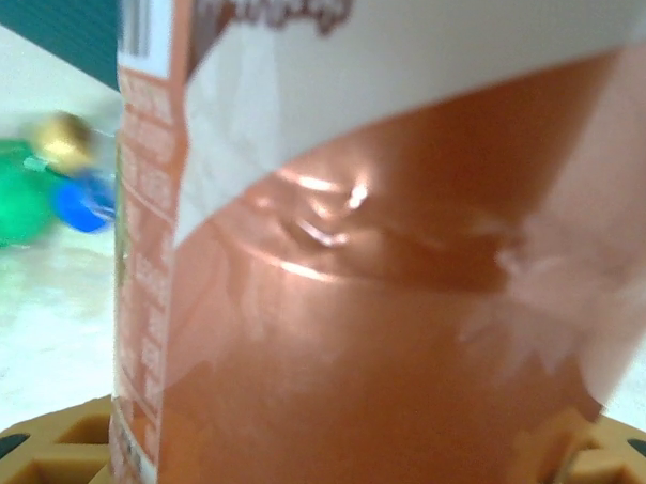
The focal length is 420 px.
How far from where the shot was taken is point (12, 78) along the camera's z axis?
276 millimetres

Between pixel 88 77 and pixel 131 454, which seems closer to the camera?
pixel 131 454

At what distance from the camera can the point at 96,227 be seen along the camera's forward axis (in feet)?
0.686

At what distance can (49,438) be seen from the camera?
6.4cm

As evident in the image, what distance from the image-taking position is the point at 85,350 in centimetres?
23.4

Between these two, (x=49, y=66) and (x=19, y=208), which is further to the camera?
(x=49, y=66)

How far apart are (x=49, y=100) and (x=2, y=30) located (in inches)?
2.85

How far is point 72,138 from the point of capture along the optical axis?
206 mm

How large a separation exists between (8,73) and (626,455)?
1.194ft

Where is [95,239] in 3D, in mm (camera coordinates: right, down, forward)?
(-132, -1, 243)

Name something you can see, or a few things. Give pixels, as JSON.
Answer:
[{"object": "brown-orange bottle", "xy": [389, 336]}]

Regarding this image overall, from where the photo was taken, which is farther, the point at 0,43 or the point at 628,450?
the point at 0,43

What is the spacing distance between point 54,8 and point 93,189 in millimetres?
81

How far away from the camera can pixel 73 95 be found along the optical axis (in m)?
0.262

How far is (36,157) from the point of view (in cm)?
20.7

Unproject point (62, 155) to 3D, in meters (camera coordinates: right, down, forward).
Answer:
(-0.128, -0.043, 0.205)

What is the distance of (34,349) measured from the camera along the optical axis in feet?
0.793

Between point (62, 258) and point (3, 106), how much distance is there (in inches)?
4.64
